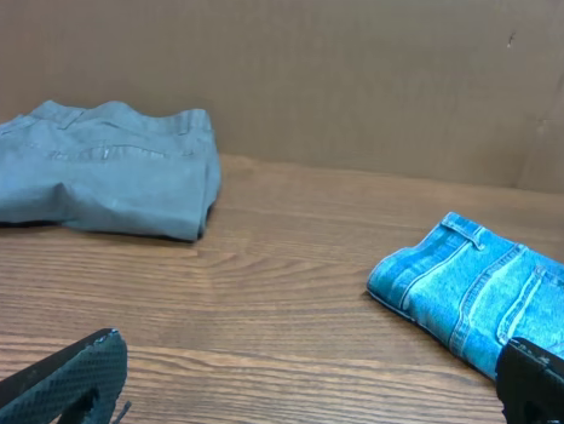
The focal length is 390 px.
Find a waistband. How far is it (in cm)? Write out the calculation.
Location: (115, 113)
Opposite edges: (32, 112), (209, 121)
Size in pixels = √((209 − 32)² + (121 − 112)²) = 177 px
Actual size ≈ 23.5 cm
Depth = focal length × actual size / size in pixels = 390 × 23.5 / 177 = 51.8 cm
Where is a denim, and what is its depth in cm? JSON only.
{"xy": [484, 292], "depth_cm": 35.2}
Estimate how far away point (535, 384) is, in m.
0.080
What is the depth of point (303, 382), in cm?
27.8
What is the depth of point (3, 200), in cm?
35.5
